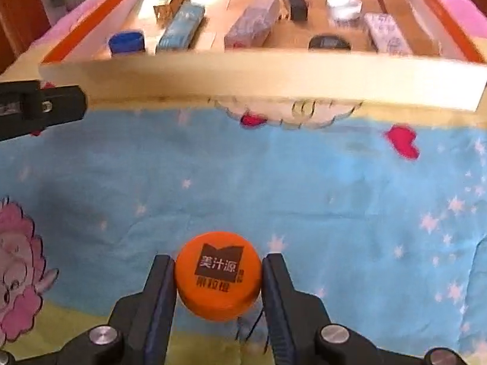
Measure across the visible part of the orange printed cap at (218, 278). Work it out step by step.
Real size ≈ 3.1 cm
Opposite edges: (218, 231), (218, 322)
Size in the image = 322 - 231 = 91 px
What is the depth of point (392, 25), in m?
0.240
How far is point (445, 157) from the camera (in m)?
0.167
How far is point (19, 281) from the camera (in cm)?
15.2
